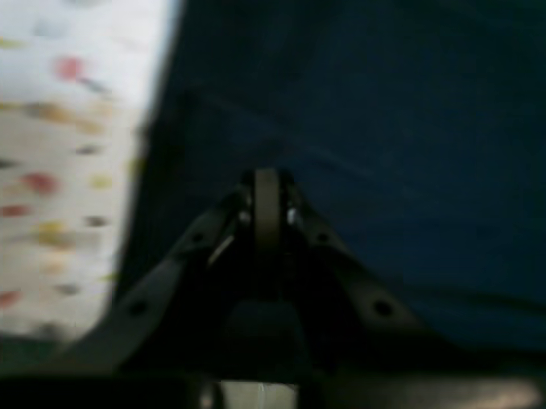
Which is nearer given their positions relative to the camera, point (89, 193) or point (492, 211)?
point (89, 193)

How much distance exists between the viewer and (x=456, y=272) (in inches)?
7.64

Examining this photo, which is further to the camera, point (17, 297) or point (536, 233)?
point (536, 233)

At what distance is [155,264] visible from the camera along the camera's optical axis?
0.166 m

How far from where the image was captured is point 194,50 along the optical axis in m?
0.164

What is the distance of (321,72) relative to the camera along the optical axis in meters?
0.176

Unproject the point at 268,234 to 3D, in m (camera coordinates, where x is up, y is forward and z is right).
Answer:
(-0.010, 0.099, -0.001)

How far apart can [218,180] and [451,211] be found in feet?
0.467

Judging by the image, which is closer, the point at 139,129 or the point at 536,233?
the point at 139,129

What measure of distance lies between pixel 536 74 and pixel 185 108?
0.699ft

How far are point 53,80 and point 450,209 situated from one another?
9.19 inches

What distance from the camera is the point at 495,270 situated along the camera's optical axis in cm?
19.7

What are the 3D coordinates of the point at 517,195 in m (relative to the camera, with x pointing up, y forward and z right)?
(0.006, 0.196, 0.152)

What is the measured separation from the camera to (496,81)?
19.1 cm

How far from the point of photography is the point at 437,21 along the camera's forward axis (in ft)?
0.609

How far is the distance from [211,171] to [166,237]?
4.3cm

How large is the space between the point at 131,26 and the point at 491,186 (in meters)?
0.226

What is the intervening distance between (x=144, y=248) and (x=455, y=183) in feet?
0.612

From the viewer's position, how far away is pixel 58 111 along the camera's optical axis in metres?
0.155

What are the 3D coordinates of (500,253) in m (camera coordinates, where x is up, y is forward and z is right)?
(-0.031, 0.196, 0.142)

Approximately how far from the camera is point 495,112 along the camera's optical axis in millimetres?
192
